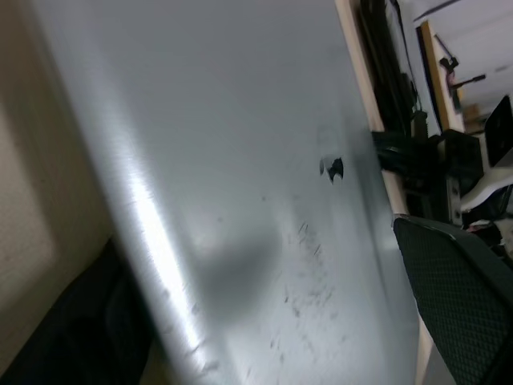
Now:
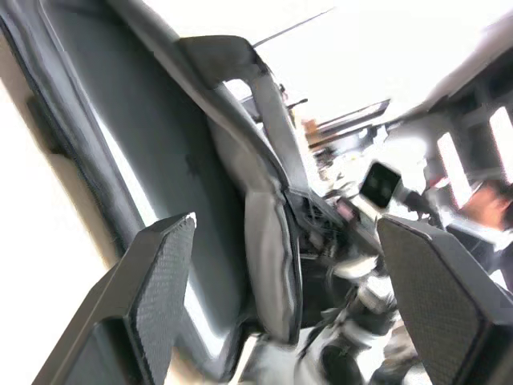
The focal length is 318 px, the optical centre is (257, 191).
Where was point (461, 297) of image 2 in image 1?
on the gripper
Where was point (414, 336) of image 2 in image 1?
on the gripper
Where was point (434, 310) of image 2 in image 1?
on the gripper
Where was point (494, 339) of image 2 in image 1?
on the gripper
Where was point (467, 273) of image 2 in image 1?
on the gripper
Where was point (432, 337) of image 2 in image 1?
on the gripper
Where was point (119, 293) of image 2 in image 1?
on the gripper
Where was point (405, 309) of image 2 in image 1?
on the gripper
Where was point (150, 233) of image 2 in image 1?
on the gripper
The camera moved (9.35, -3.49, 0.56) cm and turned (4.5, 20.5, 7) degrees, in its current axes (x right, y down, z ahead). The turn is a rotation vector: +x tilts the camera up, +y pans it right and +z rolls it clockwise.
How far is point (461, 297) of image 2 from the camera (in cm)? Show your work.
In image 1: it moves with the camera, so can't triangulate
Depth by eye ≈ 6.3 cm
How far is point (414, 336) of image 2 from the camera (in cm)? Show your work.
In image 1: it moves with the camera, so can't triangulate
Depth by eye ≈ 8.2 cm
